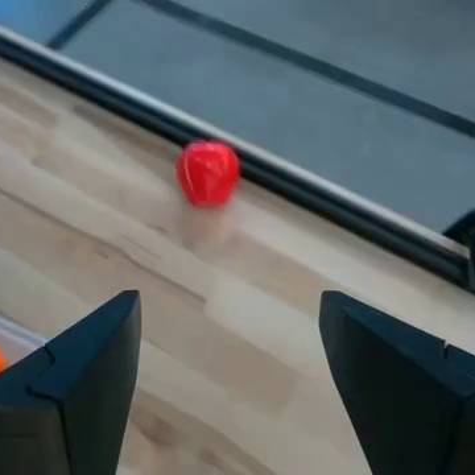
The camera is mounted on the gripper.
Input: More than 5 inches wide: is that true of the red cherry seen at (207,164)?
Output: no
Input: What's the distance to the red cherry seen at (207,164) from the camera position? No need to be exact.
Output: roughly 0.39 meters
